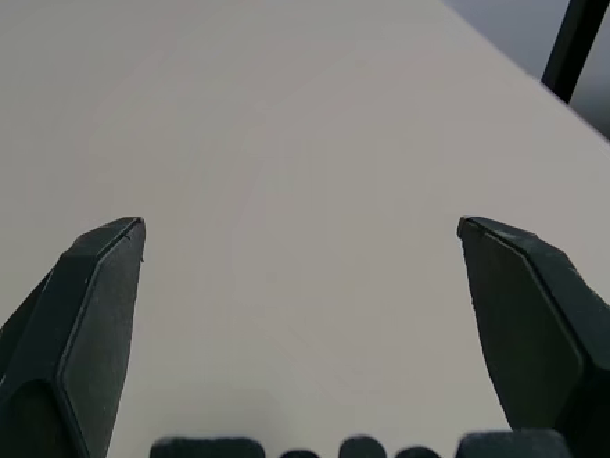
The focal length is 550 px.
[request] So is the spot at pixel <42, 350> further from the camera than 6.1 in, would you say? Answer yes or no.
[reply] no
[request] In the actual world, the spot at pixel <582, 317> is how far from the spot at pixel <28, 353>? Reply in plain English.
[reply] Straight-line distance, the spot at pixel <582, 317> to the spot at pixel <28, 353>: 83 mm.
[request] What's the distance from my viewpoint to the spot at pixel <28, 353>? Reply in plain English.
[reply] The depth of the spot at pixel <28, 353> is 75 mm.
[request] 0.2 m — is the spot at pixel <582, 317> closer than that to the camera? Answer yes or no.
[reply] yes
